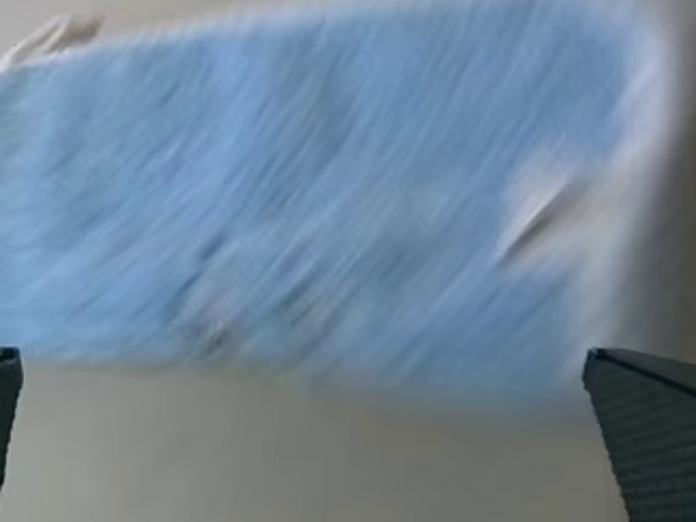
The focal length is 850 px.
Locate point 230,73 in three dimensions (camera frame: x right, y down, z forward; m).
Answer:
(-0.028, -0.044, 0.200)

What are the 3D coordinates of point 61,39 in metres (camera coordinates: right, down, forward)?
(-0.089, -0.069, 0.255)

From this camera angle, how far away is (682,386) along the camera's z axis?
8.7cm

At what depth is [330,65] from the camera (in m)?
0.19

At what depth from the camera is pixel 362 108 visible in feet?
0.57

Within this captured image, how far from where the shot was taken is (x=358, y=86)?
179mm

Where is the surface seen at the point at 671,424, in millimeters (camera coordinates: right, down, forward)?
(32, 16, 89)

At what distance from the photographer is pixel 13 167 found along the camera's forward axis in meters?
0.22

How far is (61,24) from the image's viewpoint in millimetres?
258

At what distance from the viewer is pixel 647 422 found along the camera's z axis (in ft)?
0.31

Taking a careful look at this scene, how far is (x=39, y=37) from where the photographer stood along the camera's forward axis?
0.853ft

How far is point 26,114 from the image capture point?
23.1cm
